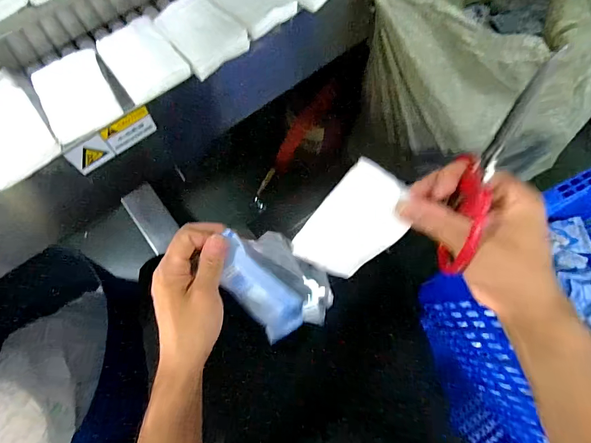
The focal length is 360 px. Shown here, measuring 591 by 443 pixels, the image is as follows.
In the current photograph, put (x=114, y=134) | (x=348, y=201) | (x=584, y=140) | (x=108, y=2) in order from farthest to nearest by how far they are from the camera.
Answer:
1. (x=584, y=140)
2. (x=108, y=2)
3. (x=114, y=134)
4. (x=348, y=201)

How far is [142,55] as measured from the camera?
1.231ft

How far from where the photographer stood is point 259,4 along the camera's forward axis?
410 mm

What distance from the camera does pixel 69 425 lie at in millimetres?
604

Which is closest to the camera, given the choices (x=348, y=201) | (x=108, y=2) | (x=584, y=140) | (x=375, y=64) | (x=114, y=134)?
(x=348, y=201)

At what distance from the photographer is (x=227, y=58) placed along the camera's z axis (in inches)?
15.28

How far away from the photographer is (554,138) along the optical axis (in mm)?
809

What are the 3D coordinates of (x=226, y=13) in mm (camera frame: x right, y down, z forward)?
(-82, -242, 390)

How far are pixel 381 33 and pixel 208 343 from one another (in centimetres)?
50.8

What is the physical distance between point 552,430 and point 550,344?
4.23 inches

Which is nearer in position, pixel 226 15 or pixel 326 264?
pixel 326 264

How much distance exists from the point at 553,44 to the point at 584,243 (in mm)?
492

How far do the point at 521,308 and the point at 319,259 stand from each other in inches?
6.40

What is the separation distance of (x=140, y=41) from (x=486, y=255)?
16.24 inches

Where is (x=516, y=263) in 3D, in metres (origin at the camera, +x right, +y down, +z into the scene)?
(0.166, 0.030, 0.296)

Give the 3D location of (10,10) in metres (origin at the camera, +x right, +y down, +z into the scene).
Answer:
(-0.360, -0.266, 0.394)

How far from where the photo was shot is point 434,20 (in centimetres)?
53.2

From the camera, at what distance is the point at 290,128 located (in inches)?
47.72

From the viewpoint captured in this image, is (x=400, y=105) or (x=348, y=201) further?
(x=400, y=105)

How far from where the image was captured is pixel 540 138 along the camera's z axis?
2.589 ft

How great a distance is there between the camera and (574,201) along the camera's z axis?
2.884 feet

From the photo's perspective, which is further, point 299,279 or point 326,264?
point 299,279

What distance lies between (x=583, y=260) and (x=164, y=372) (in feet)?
3.170
